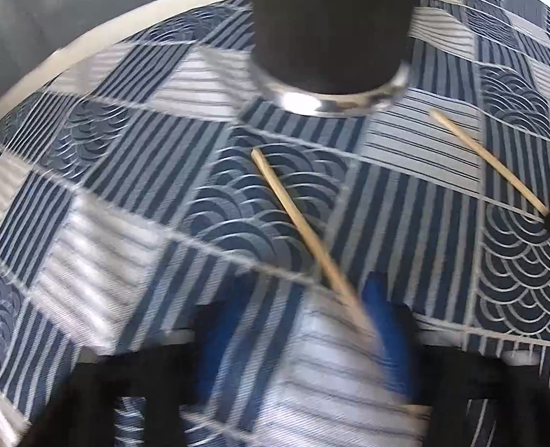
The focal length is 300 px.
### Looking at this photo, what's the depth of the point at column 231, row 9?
Roughly 245 mm

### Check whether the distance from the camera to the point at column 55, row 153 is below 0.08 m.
No

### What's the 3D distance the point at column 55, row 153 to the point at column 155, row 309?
Roughly 153 mm

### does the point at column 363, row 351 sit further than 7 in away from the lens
No

